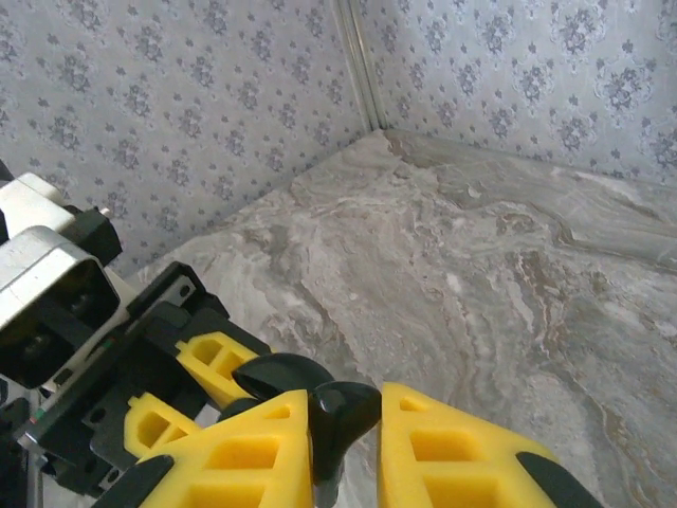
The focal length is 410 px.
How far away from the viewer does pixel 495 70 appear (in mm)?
595

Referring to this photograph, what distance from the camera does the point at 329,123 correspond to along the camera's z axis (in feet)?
2.75

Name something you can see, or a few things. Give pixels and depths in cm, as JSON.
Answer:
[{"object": "small black earbud", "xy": [343, 407], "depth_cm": 8.5}]

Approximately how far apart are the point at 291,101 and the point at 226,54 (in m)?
0.14

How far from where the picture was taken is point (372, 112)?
2.851 ft

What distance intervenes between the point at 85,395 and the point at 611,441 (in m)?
0.33

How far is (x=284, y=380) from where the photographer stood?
0.461ft

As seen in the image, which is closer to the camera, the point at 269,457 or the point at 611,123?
the point at 269,457

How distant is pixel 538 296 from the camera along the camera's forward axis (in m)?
0.40

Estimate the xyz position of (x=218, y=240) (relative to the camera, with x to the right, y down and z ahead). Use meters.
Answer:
(-0.203, -0.021, 0.686)

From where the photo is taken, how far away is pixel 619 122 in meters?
0.49

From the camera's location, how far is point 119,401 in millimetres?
162

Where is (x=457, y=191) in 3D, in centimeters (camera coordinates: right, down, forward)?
(16.7, -8.9, 59.0)

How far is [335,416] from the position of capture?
84 mm

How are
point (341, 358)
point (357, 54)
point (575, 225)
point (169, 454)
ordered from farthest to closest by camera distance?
point (357, 54), point (575, 225), point (341, 358), point (169, 454)

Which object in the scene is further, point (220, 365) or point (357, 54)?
point (357, 54)

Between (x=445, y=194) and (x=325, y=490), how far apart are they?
54.2 centimetres

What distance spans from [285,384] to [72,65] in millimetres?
652
